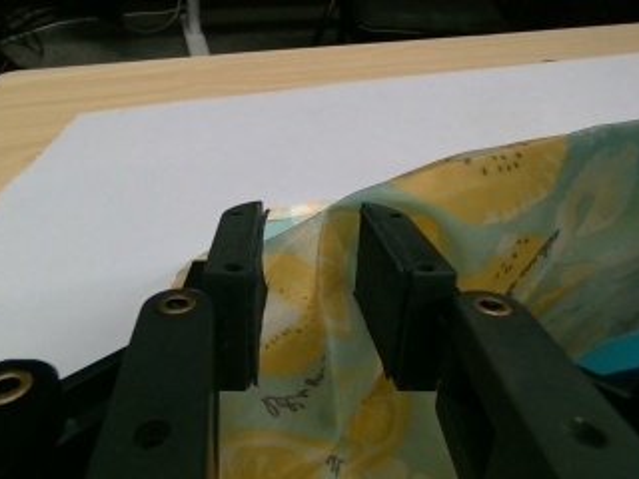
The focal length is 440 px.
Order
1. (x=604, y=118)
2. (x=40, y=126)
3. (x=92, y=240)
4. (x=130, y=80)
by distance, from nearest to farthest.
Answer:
(x=92, y=240) → (x=40, y=126) → (x=130, y=80) → (x=604, y=118)

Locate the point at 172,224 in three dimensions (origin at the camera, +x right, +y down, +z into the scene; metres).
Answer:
(-0.086, -0.009, 0.246)

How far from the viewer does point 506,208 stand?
15.0cm

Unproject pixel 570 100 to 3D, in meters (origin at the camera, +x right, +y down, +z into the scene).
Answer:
(0.227, -0.127, 0.414)

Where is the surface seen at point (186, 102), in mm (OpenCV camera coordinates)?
(-101, -104, 320)

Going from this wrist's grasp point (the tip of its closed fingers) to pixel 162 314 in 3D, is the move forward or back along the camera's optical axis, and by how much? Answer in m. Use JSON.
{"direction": "back", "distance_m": 0.044}

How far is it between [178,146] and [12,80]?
17.3 cm

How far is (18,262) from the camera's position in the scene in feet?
0.699

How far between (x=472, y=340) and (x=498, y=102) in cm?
37.2

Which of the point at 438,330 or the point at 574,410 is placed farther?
the point at 438,330

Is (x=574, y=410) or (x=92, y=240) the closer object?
(x=574, y=410)

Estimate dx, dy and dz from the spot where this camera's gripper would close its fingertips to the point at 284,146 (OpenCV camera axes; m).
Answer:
(-0.025, -0.073, 0.192)

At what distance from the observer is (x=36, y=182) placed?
0.248m

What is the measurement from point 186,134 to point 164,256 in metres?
0.106

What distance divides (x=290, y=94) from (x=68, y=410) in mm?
318

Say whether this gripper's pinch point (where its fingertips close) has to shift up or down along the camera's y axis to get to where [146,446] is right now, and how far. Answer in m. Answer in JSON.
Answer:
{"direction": "down", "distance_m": 0.017}

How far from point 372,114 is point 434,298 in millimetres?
288

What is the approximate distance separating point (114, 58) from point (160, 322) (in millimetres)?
1653

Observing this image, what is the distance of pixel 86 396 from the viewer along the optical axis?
6.5cm

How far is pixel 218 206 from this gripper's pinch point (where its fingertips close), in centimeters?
16.2

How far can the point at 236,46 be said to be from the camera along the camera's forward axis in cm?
159.2

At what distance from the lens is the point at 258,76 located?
15.12 inches

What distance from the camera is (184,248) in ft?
0.779

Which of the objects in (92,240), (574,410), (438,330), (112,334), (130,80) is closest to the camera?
(574,410)

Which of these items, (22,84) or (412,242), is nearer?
(412,242)

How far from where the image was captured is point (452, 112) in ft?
1.211

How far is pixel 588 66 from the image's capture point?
0.465m
